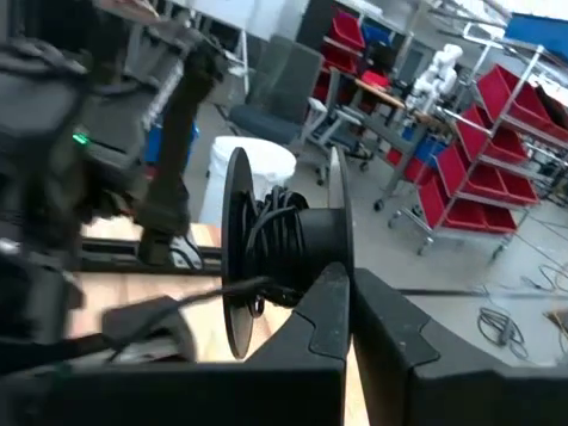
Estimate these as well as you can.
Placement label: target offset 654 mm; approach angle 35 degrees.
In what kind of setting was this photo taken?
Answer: A workshop or robotics lab
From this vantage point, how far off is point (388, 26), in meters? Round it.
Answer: Roughly 4.9m.
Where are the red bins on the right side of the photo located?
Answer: On a wheeled metal rack
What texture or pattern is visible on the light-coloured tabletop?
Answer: Wood grain
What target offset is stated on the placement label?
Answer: 654 mm
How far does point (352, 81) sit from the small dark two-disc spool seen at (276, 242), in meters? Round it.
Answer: That's roughly 4.2m.
